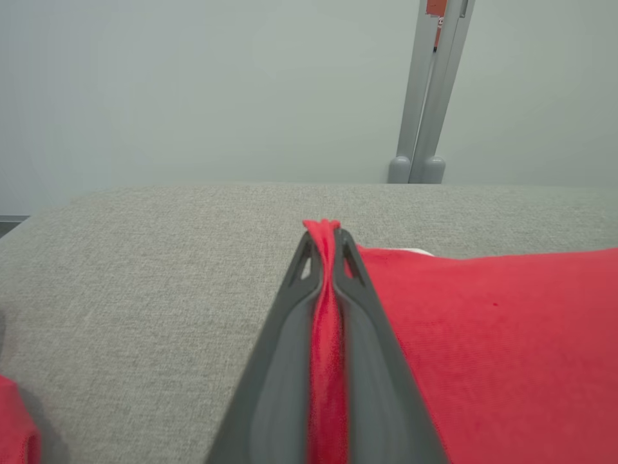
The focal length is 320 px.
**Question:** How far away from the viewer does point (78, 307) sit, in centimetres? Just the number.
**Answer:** 19.3

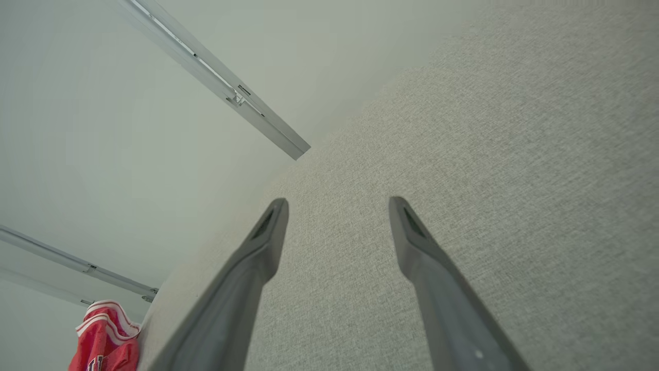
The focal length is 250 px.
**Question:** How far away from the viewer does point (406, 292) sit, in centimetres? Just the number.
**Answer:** 17.2

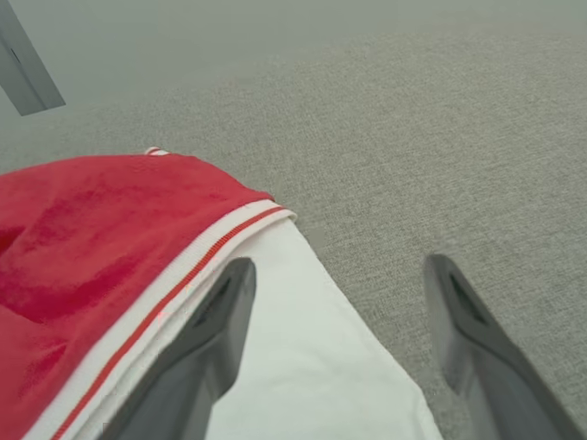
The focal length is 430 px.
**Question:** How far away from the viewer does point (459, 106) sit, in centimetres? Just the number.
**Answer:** 26.6

